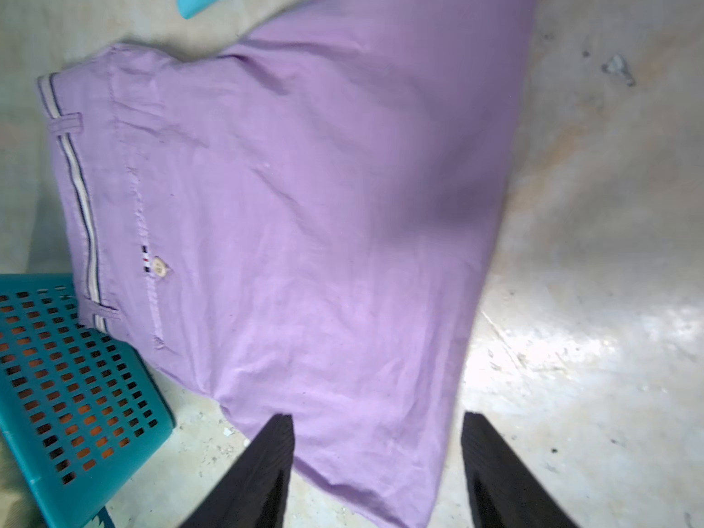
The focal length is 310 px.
Between the surface at [194, 189] and the surface at [540, 162], the object deeper in the scene is the surface at [194, 189].
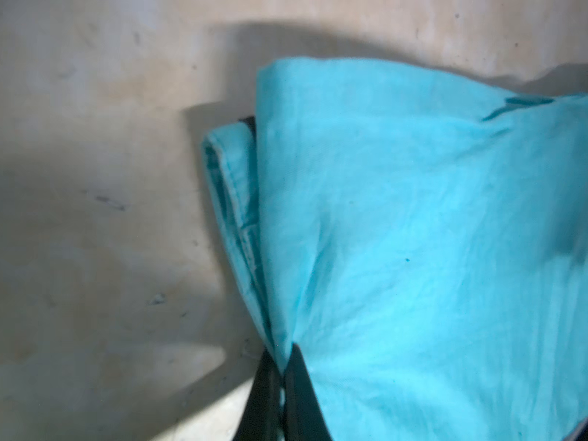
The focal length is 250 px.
Between the surface at [521, 341] and the surface at [262, 227], the object deeper in the scene is the surface at [521, 341].
